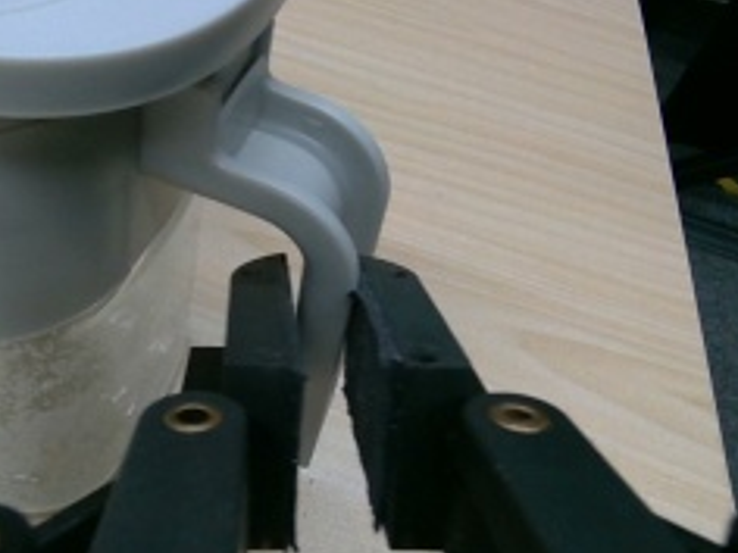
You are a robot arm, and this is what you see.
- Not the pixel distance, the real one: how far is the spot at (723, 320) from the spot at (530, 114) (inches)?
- 37.0in.
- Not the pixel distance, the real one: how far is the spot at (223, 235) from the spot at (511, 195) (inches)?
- 4.2in.
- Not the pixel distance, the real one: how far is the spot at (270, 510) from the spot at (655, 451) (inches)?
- 5.7in.
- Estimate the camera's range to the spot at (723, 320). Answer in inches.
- 43.3in.
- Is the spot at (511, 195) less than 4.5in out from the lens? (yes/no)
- No.
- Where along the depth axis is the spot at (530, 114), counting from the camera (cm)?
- 28.8cm.
